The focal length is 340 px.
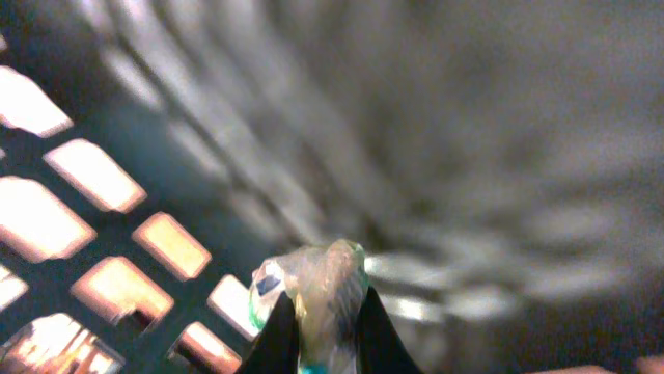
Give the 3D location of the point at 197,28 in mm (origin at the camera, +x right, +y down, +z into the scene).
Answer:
(-39, -46, 97)

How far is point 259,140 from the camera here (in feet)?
0.368

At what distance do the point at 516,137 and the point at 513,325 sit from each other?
7.5 centimetres

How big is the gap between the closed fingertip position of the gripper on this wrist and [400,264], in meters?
0.039

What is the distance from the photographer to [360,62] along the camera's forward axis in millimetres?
88

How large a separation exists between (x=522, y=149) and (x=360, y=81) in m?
0.046

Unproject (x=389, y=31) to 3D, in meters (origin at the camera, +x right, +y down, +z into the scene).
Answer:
(0.014, -0.038, 0.082)

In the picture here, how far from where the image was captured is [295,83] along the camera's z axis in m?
0.097

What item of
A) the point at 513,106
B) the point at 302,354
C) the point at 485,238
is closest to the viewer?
the point at 302,354

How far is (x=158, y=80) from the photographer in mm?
110

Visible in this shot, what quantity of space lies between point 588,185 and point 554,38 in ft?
0.132

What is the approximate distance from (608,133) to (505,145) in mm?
22

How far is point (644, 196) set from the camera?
8.6cm

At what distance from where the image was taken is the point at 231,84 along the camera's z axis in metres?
0.104

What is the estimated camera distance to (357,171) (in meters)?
0.108

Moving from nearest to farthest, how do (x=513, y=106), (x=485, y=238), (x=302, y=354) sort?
(x=302, y=354), (x=513, y=106), (x=485, y=238)

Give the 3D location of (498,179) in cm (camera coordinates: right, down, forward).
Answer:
(4.7, -0.2, 9.5)

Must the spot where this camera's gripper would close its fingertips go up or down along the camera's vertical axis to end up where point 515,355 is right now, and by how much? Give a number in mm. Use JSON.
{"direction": "down", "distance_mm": 31}

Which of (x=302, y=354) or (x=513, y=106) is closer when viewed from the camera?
(x=302, y=354)

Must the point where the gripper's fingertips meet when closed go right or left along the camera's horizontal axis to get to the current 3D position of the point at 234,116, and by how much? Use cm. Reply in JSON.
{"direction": "left", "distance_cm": 3.1}

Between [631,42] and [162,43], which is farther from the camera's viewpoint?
[162,43]

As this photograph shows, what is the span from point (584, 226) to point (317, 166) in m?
0.080

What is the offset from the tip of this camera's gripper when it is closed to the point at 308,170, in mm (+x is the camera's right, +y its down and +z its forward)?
(-7, -39, 18)

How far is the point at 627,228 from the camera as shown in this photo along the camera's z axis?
9.1 centimetres

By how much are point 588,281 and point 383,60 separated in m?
0.092

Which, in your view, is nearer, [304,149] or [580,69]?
[580,69]

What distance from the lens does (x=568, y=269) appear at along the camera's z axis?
0.340 ft
